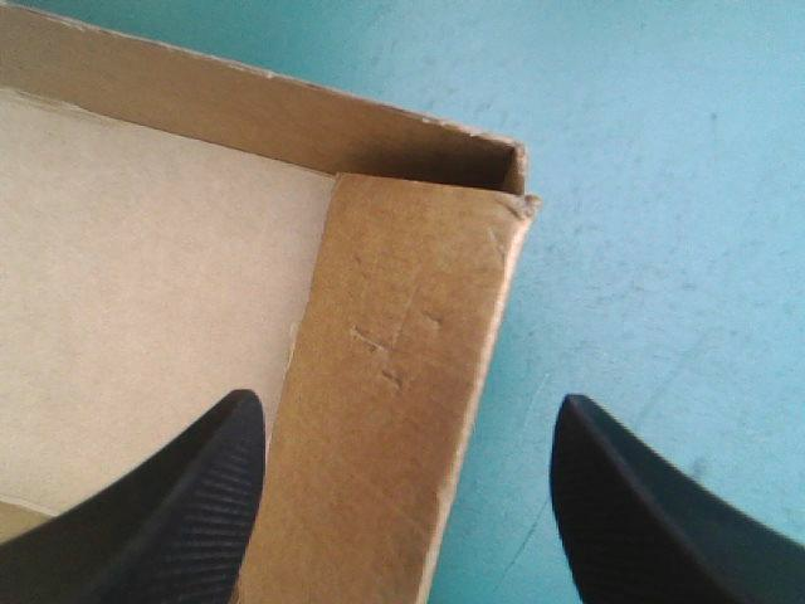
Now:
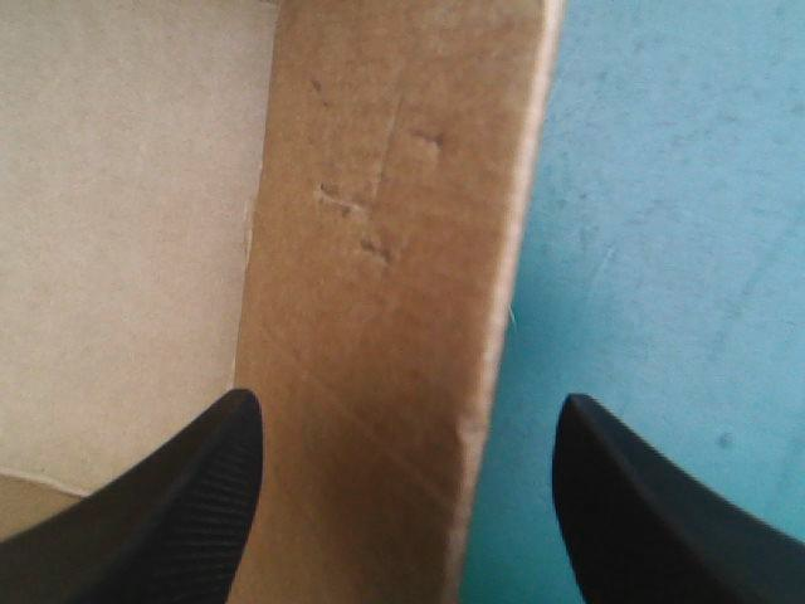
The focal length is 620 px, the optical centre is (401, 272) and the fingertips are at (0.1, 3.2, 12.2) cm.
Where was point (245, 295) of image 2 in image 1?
[285, 391]
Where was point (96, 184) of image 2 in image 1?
[160, 291]
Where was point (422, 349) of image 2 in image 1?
[418, 445]
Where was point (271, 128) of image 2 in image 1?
[318, 276]
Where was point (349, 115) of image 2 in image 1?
[380, 287]
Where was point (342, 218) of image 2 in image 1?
[370, 352]
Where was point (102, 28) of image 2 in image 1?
[180, 176]
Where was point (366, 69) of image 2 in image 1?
[395, 263]
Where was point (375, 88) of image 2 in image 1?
[400, 277]
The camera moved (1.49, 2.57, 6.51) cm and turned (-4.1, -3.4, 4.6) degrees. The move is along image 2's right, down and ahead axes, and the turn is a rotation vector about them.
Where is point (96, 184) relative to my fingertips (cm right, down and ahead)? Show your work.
Match in image 1: (160, 291)
Lens distortion: small
Corrected for the turn = (160, 291) rotated by (4.1, 3.4, -4.6) degrees = (202, 264)
Shift in x = 202 - 96 = 106 px
Pixels from centre = 202 - 401 = -199 px
Depth = (focal length * move right - pixels from centre * move ahead) / shift = (620 * 1.49 - (-199) * 6.51) / 106 = (923.8 - (-1295.49)) / 106 = 2219.29 / 106 = 20.9 cm
Right of the camera = (x - centre x) * depth / focal length = (96 - 401) * 20.9 / 620 = -10.3 cm
Down from the camera = (y - centre y) * depth / focal length = (184 - 272) * 20.9 / 620 = -3.0 cm
From the fingertips = (right, down, depth) - fingertips = (-10.3, -3.0, 20.9) - (0.1, 3.2, 12.2) = (-10.4, -6.2, 8.7) cm
If I closed now, would that point be between the fingertips? no
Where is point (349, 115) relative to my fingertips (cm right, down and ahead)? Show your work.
Match in image 1: (380, 287)
Lens distortion: small
Corrected for the turn = (380, 287) rotated by (4.1, 3.4, -4.6) degrees = (416, 243)
Shift in y = 243 - 115 = 128 px
Pixels from centre = 243 - 272 = -29 px
Depth = (focal length * move down - pixels from centre * move ahead) / shift = (620 * 2.57 - (-29) * 6.51) / 128 = (1593.4 - (-188.79)) / 128 = 1782.19 / 128 = 13.9 cm
Right of the camera = (x - centre x) * depth / focal length = (349 - 401) * 13.9 / 620 = -1.2 cm
Down from the camera = (y - centre y) * depth / focal length = (115 - 272) * 13.9 / 620 = -3.5 cm
From the fingertips = (right, down, depth) - fingertips = (-1.2, -3.5, 13.9) - (0.1, 3.2, 12.2) = (-1.3, -6.7, 1.7) cm
If I closed now, would that point be between the fingertips? no
